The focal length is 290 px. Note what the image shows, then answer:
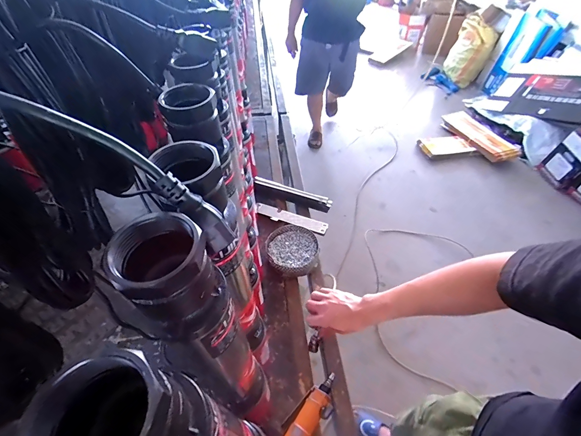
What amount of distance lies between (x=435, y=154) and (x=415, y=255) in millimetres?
1174

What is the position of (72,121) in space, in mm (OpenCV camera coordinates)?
(-119, -53, 161)

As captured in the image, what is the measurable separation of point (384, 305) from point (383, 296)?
0.016m

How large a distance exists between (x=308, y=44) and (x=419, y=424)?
211.4 cm

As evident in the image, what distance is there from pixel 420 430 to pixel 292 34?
2.288 meters

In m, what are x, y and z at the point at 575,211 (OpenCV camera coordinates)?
(2.021, -0.049, 2.078)

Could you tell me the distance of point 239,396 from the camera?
390mm

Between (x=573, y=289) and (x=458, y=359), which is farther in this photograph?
(x=458, y=359)

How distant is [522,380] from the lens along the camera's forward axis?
49.85 inches

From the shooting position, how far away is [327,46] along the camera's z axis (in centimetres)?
197.0

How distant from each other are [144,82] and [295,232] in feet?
1.886

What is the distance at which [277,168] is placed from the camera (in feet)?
3.481

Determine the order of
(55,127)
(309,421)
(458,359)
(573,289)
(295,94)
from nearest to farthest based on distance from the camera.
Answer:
(573,289) < (55,127) < (309,421) < (458,359) < (295,94)

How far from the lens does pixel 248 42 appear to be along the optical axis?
189.1 centimetres

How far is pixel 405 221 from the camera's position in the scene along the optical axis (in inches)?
85.15

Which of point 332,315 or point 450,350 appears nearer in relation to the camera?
point 332,315

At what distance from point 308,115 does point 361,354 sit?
6.232 feet

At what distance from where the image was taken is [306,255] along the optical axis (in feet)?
2.538

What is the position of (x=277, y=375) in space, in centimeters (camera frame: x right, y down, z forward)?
(-2.7, 32.5, 60.4)

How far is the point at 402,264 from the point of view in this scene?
1.793m

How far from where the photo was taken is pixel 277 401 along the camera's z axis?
0.570 metres

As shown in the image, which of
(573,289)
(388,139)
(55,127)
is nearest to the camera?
(573,289)
